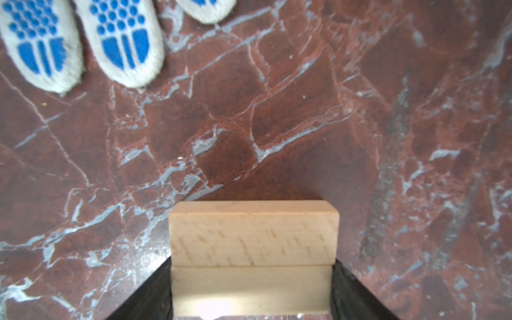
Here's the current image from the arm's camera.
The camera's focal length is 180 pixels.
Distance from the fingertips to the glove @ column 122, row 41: 112 mm.
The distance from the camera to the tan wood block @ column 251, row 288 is 81 mm.
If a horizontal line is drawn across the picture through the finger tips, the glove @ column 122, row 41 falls above it.
